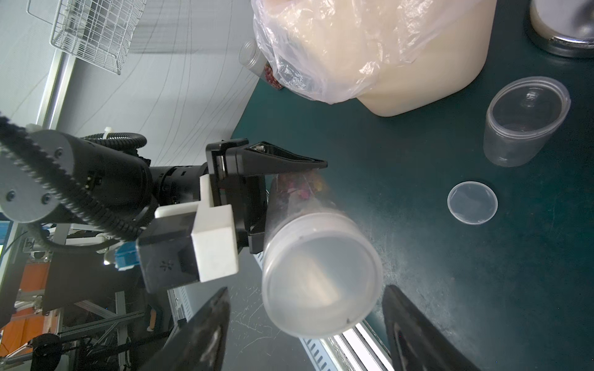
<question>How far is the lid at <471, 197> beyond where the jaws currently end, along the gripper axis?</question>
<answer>about 191 mm</answer>
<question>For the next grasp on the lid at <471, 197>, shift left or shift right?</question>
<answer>right</answer>
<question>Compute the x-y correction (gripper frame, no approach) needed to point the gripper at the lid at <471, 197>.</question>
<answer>right: 232 mm and down: 63 mm</answer>
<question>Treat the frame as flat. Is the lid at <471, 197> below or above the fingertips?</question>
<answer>above</answer>
